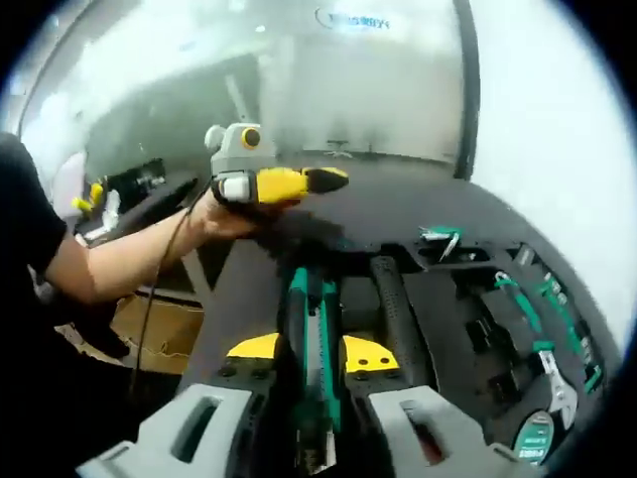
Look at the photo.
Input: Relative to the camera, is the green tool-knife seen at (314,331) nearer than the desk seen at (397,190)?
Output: yes
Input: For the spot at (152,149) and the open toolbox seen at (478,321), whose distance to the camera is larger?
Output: the spot at (152,149)
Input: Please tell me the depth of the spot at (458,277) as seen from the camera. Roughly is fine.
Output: about 176mm
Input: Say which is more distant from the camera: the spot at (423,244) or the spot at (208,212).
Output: the spot at (208,212)
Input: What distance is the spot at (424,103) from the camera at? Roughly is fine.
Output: about 557mm
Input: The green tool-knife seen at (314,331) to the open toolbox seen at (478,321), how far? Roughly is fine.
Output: about 135mm
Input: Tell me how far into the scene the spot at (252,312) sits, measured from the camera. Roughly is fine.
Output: about 174mm
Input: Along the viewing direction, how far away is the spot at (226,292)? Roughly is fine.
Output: about 195mm
